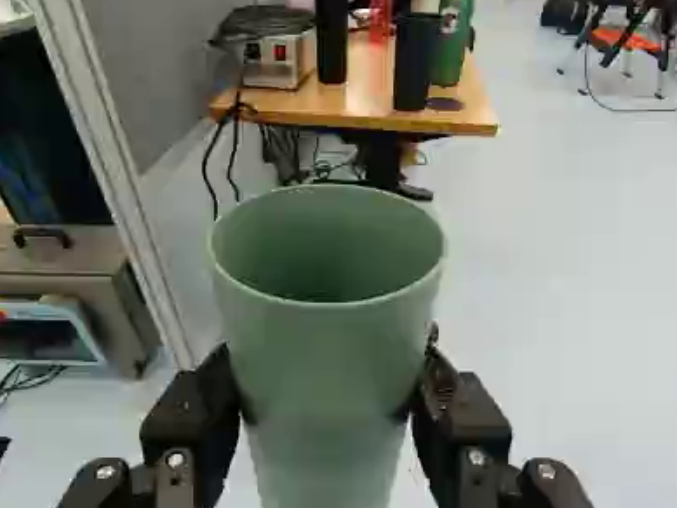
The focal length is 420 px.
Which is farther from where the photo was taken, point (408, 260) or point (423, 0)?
point (423, 0)

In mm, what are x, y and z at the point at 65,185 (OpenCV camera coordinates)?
(-814, -204, 1236)

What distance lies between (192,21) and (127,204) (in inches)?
17.34

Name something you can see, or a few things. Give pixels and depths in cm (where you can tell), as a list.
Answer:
- black bottle (329, 16): 95.1 cm
- wooden-topped table (467, 117): 87.5 cm
- green cup (329, 315)
- dark cup (415, 61): 82.8 cm
- green bottle (451, 35)

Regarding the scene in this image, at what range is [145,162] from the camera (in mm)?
753

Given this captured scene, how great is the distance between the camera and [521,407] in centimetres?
110.9

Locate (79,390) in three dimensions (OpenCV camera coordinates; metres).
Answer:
(-0.720, 0.379, 1.118)

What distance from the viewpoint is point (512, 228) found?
1.81 m

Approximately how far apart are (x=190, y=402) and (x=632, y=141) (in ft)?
10.40

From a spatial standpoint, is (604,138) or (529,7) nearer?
(604,138)

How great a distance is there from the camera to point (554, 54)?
437.6cm

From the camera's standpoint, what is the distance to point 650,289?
1.51 m

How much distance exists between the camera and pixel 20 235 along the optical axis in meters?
1.06

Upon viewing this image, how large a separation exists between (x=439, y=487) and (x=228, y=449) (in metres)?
0.07

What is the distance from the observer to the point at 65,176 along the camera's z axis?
1.23 metres

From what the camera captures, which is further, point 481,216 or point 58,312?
point 481,216

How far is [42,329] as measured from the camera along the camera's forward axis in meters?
1.03

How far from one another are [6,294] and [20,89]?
0.53 meters
